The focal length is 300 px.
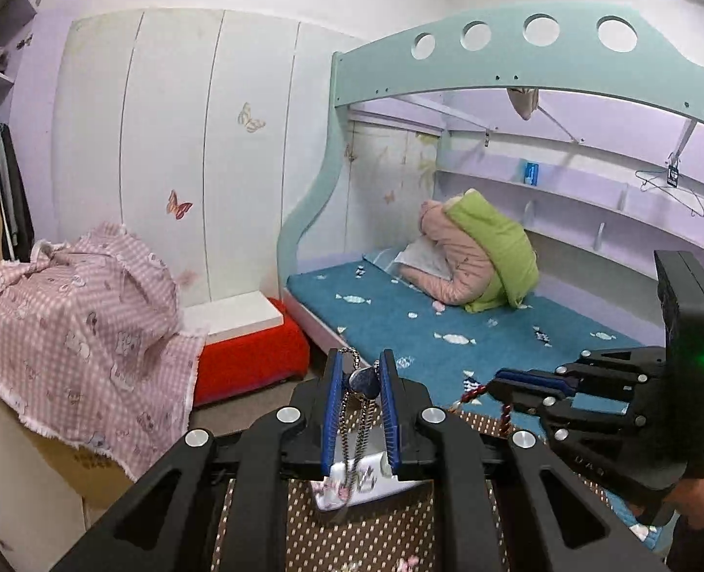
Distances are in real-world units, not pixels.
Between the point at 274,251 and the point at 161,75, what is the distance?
107.4cm

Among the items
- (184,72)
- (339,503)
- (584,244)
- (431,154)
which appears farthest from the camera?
(431,154)

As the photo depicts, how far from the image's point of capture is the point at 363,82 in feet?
3.690

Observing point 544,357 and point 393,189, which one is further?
point 393,189

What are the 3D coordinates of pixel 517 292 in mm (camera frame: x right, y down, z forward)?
(810, 31, 1303)

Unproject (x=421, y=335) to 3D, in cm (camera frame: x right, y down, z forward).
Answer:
(27.5, 19.9, 116.1)

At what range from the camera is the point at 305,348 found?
1411 millimetres

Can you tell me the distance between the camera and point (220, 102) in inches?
41.72

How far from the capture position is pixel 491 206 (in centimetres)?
139.2

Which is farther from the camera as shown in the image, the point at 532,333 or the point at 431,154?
the point at 431,154

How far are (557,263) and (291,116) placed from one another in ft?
5.421

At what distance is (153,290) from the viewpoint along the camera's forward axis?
0.907m

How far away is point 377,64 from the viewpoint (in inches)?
40.39

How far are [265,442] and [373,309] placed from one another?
1284 millimetres

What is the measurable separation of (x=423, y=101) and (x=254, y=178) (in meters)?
0.882

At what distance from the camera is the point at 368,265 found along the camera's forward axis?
1.783 m

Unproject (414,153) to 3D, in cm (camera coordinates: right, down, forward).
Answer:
(40.8, -86.6, 179.5)

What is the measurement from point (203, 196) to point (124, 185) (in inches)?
15.34

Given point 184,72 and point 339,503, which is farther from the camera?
point 184,72

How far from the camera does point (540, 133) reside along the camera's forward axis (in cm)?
131.6

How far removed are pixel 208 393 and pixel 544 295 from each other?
73.99 inches

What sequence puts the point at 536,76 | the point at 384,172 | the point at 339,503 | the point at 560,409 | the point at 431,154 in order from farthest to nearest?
1. the point at 431,154
2. the point at 384,172
3. the point at 536,76
4. the point at 339,503
5. the point at 560,409

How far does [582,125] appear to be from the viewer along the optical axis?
42.34 inches
